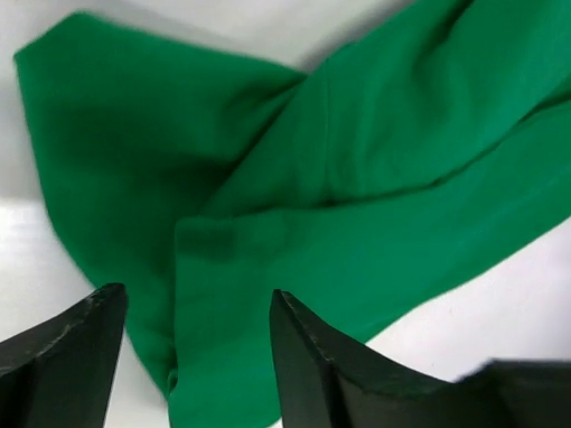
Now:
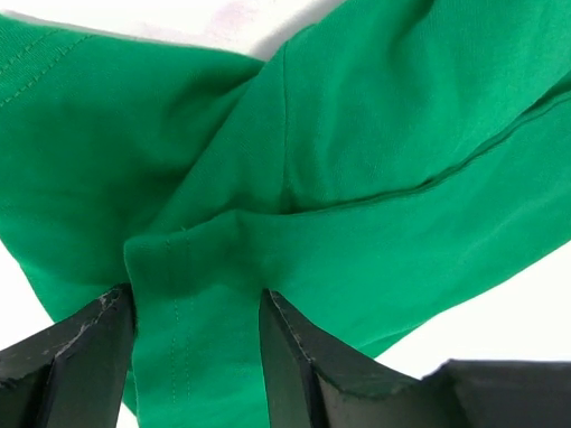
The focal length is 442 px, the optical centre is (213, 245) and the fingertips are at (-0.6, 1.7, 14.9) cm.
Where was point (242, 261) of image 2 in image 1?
[281, 248]
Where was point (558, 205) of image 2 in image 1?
[532, 208]
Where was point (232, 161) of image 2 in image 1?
[279, 160]
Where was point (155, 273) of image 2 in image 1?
[199, 254]
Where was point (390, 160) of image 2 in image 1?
[412, 162]
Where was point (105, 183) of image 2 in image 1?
[163, 170]
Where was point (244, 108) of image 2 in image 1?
[290, 113]
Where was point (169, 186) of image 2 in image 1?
[219, 176]
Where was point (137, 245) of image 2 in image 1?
[186, 227]
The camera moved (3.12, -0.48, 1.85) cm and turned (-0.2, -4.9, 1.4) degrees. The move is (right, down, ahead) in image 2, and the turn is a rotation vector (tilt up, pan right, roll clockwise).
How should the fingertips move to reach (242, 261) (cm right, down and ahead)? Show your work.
Match in image 1: (281, 248)
Lens distortion: small
Corrected for the turn = (281, 248) rotated by (0.2, 4.9, -1.4) degrees = (320, 244)
Parallax in x = 320 - 242 = 78 px
Pixels from centre = 320 - 213 = 107 px
Depth = (focal length · move right - pixels from centre · move ahead) / parallax = (442 · 3.12 - 107 · 1.85) / 78 = (1379.04 - 197.95) / 78 = 1181.09 / 78 = 15.1 cm
Right of the camera = (x - centre x) · depth / focal length = (242 - 213) · 15.1 / 442 = 1.0 cm
Down from the camera = (y - centre y) · depth / focal length = (261 - 245) · 15.1 / 442 = 0.5 cm
From the fingertips = (right, down, depth) - fingertips = (1.0, 0.5, 15.1) - (-0.6, 1.7, 14.9) = (1.6, -1.2, 0.2) cm
Would closing now pinch that exact spot? maybe
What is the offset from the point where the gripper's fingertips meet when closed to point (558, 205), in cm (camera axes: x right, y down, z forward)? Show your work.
Match in image 1: (532, 208)
Lens distortion: small
Corrected for the turn = (532, 208) rotated by (0.2, 4.9, -1.4) degrees = (592, 195)
Parallax in x = 592 - 558 = 34 px
Pixels from centre = 592 - 213 = 379 px
Depth = (focal length · move right - pixels from centre · move ahead) / parallax = (442 · 3.12 - 379 · 1.85) / 34 = (1379.04 - 701.15) / 34 = 677.89 / 34 = 19.9 cm
Right of the camera ≈ 15.7 cm
Down from the camera ≈ -1.8 cm
From the fingertips = (right, down, depth) - fingertips = (15.7, -1.8, 19.9) - (-0.6, 1.7, 14.9) = (16.3, -3.5, 5.0) cm
Would closing now pinch that exact spot? no
